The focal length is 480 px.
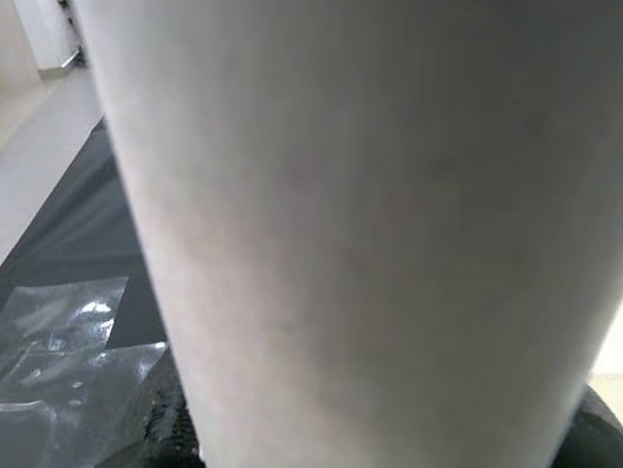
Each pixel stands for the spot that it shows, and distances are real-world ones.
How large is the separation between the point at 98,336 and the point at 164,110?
0.634 feet

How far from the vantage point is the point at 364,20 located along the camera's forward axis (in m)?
0.041

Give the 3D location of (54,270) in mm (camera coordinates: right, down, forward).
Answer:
(-138, 19, 257)

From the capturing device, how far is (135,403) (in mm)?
72

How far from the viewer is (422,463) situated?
0.196 feet

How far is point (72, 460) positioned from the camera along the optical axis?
0.541 ft

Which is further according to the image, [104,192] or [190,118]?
[104,192]

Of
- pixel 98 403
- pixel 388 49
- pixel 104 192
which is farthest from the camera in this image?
pixel 104 192

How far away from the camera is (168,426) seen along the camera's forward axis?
64 millimetres

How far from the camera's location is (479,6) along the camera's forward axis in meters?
0.040

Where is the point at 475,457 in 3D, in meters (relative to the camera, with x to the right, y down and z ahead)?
(0.021, 0.028, 0.060)

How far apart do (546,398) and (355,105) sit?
44 mm

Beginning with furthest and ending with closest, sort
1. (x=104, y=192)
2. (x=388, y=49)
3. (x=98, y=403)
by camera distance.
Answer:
(x=104, y=192), (x=98, y=403), (x=388, y=49)

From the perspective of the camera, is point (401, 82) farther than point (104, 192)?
No

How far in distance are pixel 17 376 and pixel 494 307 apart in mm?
211

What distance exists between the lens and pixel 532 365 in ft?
0.182

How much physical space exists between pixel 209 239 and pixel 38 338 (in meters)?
0.204

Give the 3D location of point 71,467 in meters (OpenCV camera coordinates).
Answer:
(-0.083, 0.080, 0.162)

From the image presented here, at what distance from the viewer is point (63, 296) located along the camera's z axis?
239 mm

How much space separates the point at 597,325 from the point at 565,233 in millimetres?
18

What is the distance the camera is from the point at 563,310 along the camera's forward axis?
0.053 m
